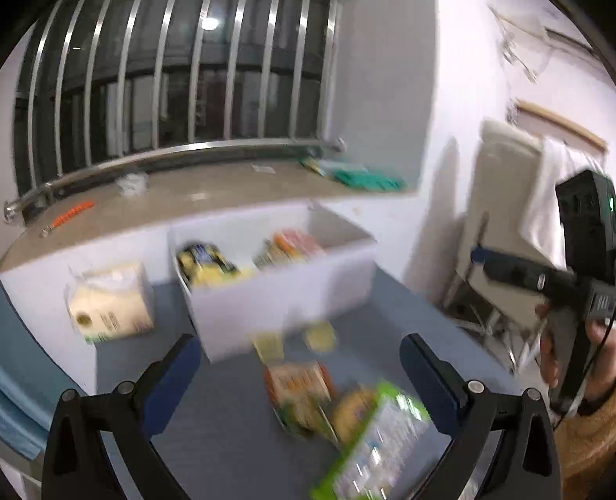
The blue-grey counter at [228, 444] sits 18.1cm from the camera.
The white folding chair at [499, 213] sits 55.6cm from the camera.
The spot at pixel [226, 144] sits 74.2cm from the camera.
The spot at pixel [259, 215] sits 45.3cm from the camera.
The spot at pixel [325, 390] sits 24.5cm from the camera.
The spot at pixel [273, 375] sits 25.9cm from the camera.
